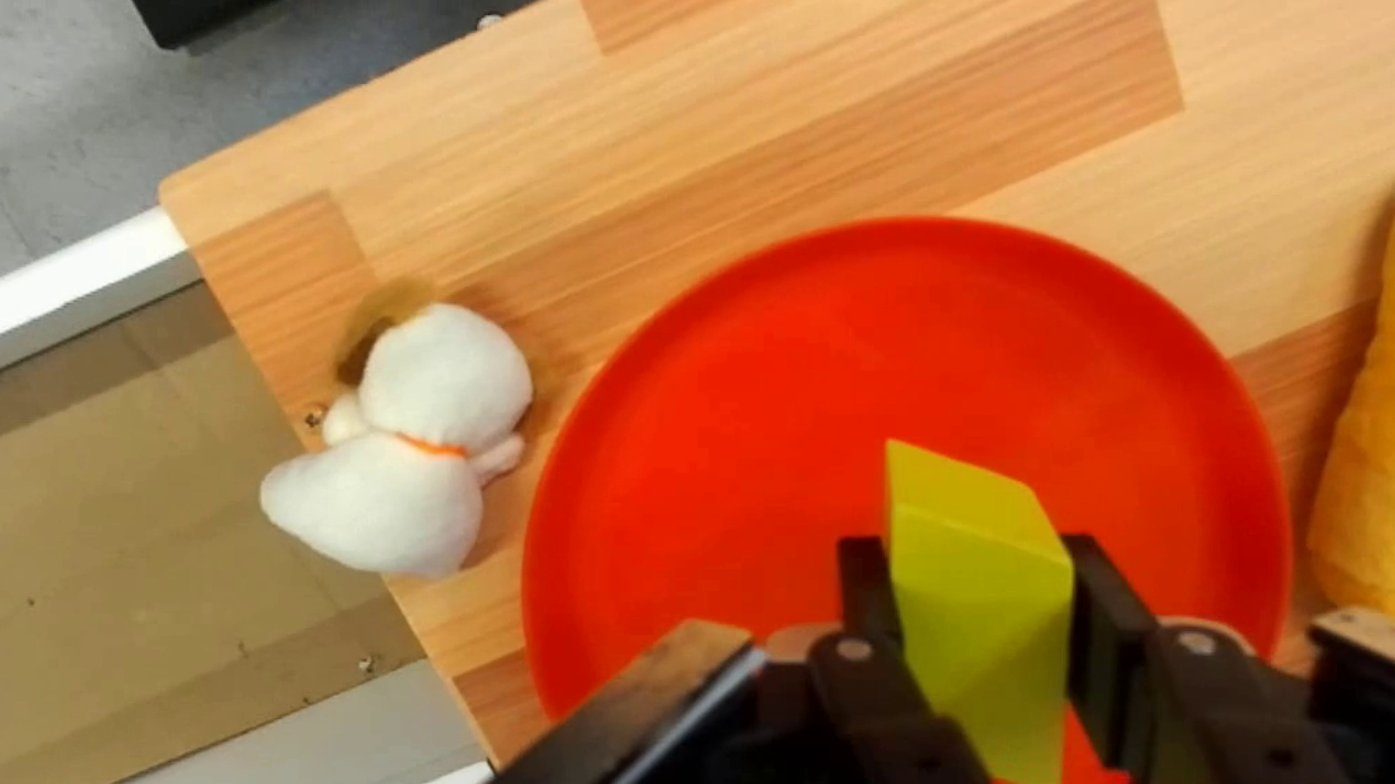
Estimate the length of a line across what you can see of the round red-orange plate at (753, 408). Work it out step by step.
Physical span ≈ 16.6 cm
Edge pixels: (539, 485), (1260, 419)
Span in pixels = √((1260 − 539)² + (485 − 419)²) = 724 px
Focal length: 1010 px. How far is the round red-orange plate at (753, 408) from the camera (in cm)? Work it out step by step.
Distance = focal length × physical span ÷ span in pixels = 1010 × 16.6 ÷ 724 = 23.2 cm
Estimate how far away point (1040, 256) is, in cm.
22.3
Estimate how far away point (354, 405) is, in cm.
21.5
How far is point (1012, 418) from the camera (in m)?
0.249
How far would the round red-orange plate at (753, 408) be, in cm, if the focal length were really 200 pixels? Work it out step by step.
Distance = focal length × physical span ÷ span in pixels = 200 × 16.6 ÷ 724 = 4.6 cm
